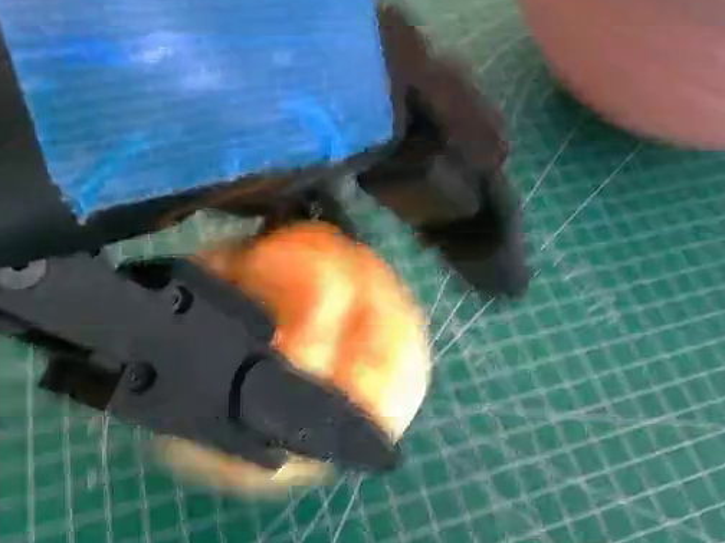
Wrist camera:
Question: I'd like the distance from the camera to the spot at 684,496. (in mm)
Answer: 167 millimeters

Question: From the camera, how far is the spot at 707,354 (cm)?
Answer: 19.4 centimeters

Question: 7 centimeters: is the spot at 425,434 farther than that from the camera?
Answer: yes

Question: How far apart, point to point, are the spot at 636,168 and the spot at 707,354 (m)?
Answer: 0.086 meters

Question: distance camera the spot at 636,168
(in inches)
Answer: 9.4 inches

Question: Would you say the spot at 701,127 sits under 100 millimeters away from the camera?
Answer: no

